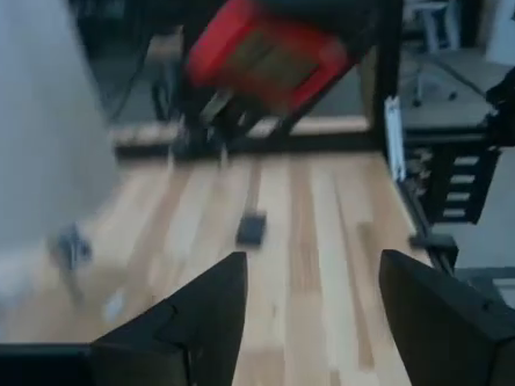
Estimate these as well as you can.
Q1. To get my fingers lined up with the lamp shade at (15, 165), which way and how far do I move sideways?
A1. Around 19.2 centimeters to the left.

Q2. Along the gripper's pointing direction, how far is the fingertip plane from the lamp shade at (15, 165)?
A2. 14.8 centimeters.

